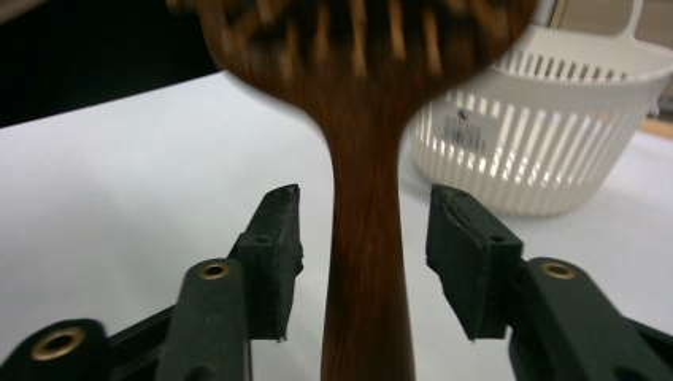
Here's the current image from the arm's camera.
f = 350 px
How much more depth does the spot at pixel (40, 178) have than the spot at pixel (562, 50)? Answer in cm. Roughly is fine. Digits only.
4
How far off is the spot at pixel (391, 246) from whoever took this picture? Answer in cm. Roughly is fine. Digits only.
8
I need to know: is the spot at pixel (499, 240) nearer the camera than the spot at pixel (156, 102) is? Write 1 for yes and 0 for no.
1
